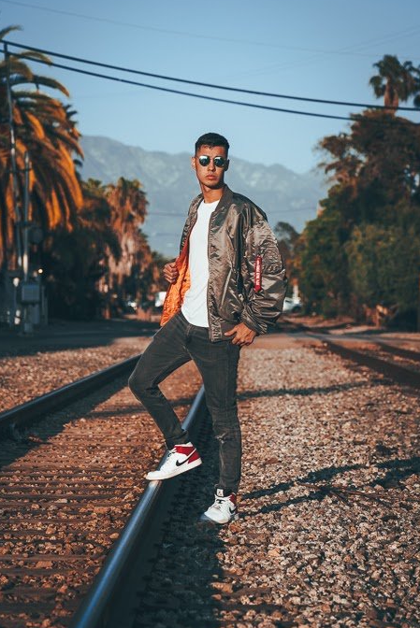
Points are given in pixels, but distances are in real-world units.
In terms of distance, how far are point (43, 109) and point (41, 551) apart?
31.9 meters

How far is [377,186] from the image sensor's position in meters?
57.7

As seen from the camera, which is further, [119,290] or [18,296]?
[119,290]

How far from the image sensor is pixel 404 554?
4841mm

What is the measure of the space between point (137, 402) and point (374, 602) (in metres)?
8.14

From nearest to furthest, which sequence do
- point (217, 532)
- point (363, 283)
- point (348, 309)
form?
point (217, 532) → point (363, 283) → point (348, 309)

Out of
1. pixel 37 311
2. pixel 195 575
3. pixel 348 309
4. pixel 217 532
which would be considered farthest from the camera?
pixel 348 309

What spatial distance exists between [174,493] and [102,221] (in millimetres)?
51207

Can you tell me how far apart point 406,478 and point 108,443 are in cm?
278

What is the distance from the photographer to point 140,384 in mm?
5309

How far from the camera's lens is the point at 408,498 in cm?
626

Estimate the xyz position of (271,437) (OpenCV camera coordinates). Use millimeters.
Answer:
(587, 1180, 8864)

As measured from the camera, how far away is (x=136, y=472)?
6.91 m

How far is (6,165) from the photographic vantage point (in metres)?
35.7

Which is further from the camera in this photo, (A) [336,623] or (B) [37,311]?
(B) [37,311]

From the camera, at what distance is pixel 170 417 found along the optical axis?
18.2 feet

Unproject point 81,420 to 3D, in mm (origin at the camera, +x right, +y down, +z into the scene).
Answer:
(-1385, 1148, 10045)

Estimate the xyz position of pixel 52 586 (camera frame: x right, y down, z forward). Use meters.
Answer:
(-0.70, 1.22, 4.15)

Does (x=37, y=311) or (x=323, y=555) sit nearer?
(x=323, y=555)

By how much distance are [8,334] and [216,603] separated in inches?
1142

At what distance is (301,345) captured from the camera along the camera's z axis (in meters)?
27.8

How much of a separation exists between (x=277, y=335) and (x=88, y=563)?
31210mm

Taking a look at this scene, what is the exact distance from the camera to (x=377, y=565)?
462 centimetres
